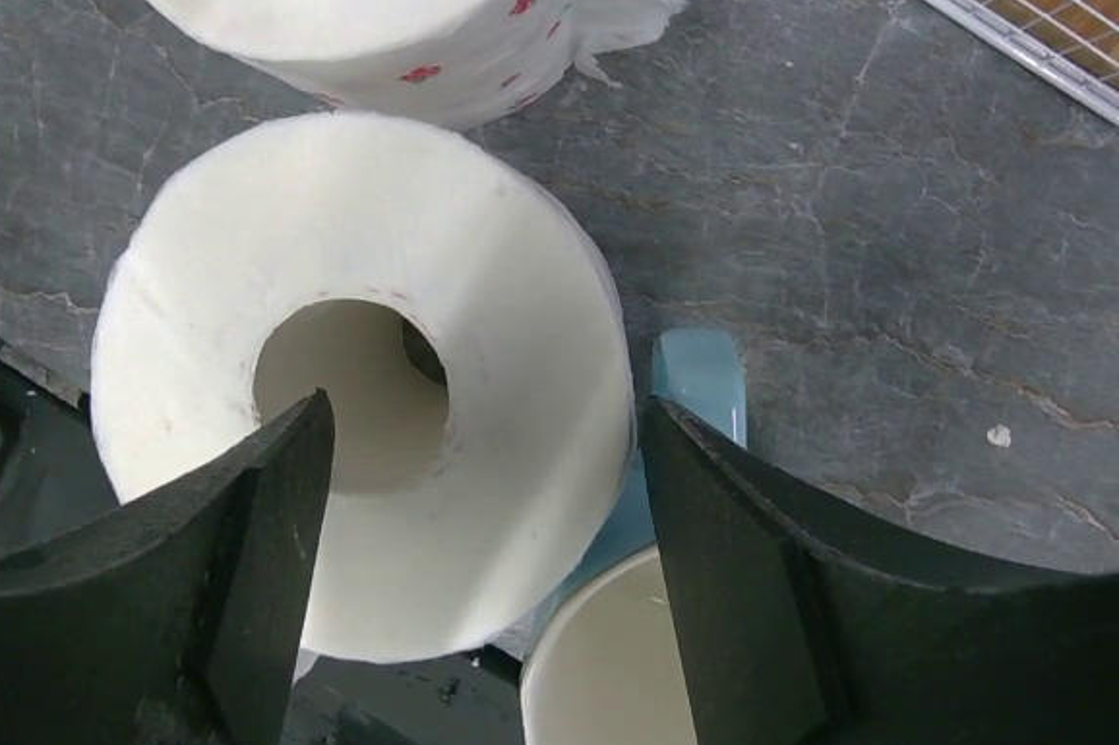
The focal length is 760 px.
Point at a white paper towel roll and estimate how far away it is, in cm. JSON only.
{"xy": [264, 283], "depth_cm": 14.5}
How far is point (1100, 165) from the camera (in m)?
0.228
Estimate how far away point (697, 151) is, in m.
0.242
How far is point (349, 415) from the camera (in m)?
0.167
